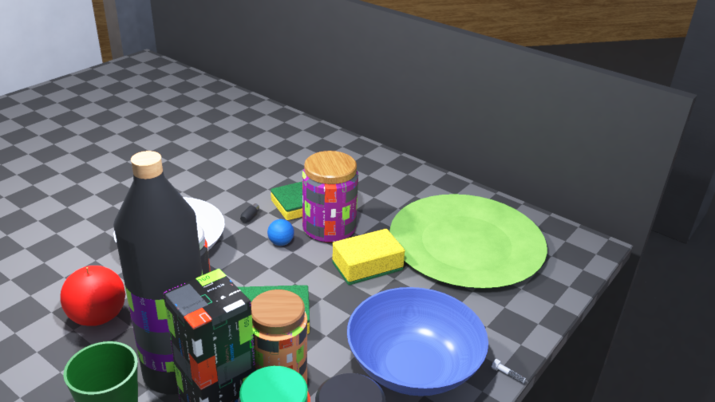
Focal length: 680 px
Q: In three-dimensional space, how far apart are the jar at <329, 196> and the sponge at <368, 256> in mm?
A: 113
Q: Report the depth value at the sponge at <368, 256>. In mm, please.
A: 1027
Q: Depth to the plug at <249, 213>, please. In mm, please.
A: 1151
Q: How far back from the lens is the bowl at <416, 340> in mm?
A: 934
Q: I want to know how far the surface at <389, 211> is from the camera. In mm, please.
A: 1201
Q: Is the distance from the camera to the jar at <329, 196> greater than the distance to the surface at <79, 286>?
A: Yes.
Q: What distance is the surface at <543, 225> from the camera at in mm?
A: 1185
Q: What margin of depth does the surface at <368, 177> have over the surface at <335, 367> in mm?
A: 400
